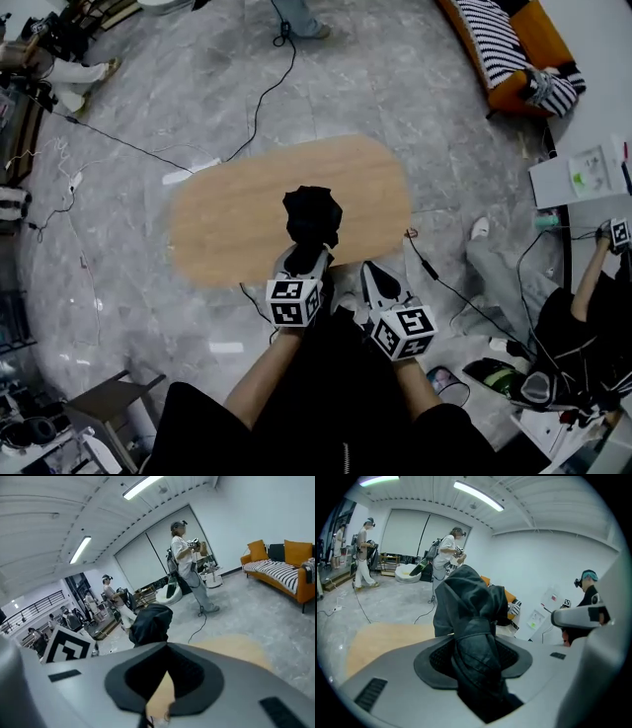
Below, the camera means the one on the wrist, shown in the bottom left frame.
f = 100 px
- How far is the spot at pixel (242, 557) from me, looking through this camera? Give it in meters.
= 1.535
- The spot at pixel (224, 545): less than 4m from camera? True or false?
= True
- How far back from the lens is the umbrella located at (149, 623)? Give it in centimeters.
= 21.2
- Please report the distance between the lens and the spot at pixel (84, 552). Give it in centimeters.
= 272.2
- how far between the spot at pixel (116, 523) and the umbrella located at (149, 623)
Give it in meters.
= 3.282
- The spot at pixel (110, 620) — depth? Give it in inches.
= 151.2
